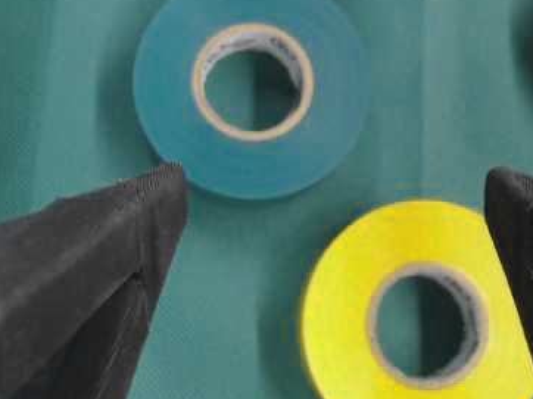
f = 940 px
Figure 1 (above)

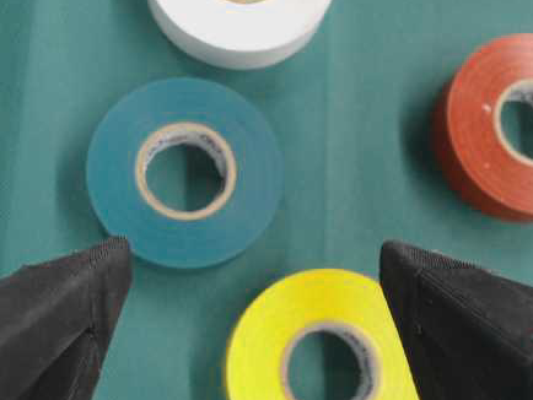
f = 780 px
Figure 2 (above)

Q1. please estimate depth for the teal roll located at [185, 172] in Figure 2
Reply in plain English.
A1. Looking through the camera, the teal roll located at [185, 172] in Figure 2 is about 0.303 m away.

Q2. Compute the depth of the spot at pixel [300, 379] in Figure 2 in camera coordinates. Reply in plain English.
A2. The distance between the lens and the spot at pixel [300, 379] in Figure 2 is 0.292 m.

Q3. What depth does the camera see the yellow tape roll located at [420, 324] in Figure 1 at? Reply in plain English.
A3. The photo places the yellow tape roll located at [420, 324] in Figure 1 at a depth of 0.293 m.

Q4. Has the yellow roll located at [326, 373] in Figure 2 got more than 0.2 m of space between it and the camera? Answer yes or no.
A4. yes

